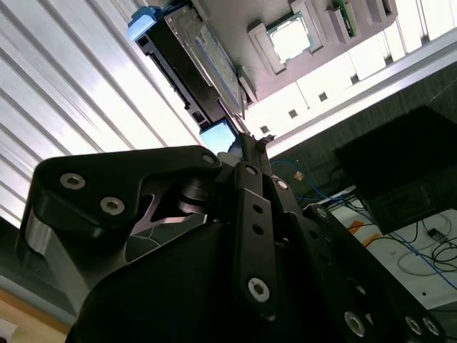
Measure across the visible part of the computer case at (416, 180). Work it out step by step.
True size: about 41.1 cm
Edge pixels: (388, 123), (433, 214)
Size in pixels = sqrt((433 - 388)^2 + (214 - 123)^2) = 102 px
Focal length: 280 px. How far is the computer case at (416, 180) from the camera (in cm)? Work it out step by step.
Depth = focal length * true size / size in pixels = 280 * 41.1 / 102 = 112.8 cm
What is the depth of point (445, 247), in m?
1.463
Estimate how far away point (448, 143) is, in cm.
97.4
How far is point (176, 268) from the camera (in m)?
0.069
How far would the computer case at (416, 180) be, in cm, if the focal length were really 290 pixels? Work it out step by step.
Depth = focal length * true size / size in pixels = 290 * 41.1 / 102 = 116.9 cm
